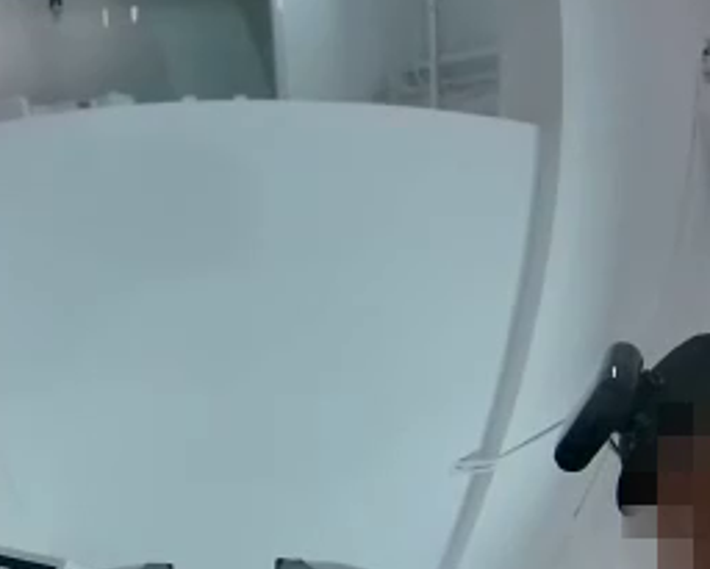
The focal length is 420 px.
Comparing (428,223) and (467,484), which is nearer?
(428,223)

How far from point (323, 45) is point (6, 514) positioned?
3129 millimetres

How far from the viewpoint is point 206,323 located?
760 millimetres

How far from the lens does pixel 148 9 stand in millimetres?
2348

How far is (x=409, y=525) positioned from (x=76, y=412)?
1.241 meters

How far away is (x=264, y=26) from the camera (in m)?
2.794

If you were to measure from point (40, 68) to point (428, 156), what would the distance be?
257.9cm

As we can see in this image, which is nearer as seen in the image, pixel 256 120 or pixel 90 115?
pixel 90 115

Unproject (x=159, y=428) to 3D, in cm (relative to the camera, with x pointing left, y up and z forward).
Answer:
(39.1, -29.4, 74.9)

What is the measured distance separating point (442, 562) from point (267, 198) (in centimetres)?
175.1

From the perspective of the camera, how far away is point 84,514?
68.2 centimetres

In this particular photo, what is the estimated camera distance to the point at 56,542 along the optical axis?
0.653m

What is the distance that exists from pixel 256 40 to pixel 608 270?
2611mm

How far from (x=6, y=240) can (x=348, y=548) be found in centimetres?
132.4

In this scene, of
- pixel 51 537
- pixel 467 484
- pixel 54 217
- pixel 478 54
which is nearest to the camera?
pixel 54 217

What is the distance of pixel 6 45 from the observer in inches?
74.67

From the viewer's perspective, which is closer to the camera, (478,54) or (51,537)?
(51,537)

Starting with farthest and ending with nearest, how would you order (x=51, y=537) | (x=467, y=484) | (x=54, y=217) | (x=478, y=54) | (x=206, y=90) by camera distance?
1. (x=206, y=90)
2. (x=478, y=54)
3. (x=467, y=484)
4. (x=51, y=537)
5. (x=54, y=217)

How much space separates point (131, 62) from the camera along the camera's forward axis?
2368 millimetres

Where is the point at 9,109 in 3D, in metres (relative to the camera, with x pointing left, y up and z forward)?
(1.440, 0.849, 1.393)

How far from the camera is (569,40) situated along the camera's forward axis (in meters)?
1.141

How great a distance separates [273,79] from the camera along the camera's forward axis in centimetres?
290.2

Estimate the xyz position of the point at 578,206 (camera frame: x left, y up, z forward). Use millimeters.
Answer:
(-710, 253, 1337)
